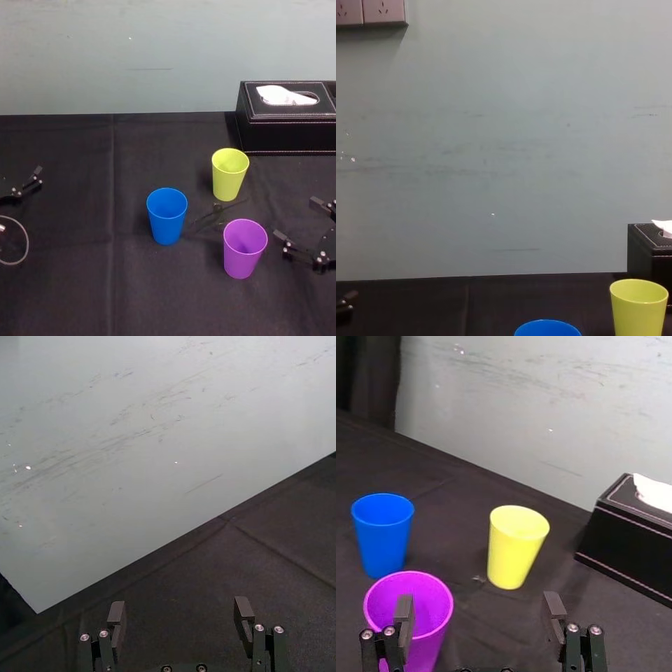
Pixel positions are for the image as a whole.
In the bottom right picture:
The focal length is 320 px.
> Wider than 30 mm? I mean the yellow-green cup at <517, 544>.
yes
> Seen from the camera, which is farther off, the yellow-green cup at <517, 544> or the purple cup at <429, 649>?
The yellow-green cup, I'd say.
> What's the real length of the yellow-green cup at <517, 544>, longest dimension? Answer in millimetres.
About 95 mm, I think.
